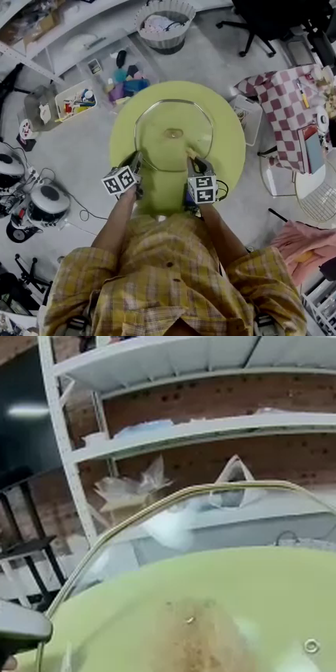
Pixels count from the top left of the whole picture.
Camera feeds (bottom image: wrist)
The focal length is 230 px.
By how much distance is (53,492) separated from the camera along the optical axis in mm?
1916

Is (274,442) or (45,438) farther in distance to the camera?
(274,442)

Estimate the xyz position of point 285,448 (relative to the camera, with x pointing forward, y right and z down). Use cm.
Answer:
(166.2, 83.7, -45.0)

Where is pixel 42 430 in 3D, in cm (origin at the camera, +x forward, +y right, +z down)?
(137.4, -71.2, -44.7)

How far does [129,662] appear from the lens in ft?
0.642

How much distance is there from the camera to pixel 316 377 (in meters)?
1.538

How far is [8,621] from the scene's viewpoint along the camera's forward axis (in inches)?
7.06

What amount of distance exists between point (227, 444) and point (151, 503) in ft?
2.681

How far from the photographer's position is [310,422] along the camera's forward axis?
1.001 metres

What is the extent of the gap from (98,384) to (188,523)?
105.1 cm

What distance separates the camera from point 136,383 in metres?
1.636

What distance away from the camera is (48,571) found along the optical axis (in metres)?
1.981

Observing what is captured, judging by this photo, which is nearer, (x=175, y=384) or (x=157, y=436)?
(x=157, y=436)

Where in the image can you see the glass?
(332, 595)

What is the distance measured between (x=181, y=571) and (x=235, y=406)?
159.3cm

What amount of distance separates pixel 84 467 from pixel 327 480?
1850mm

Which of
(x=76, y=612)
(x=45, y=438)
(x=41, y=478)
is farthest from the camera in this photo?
(x=41, y=478)

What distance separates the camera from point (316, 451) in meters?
1.632
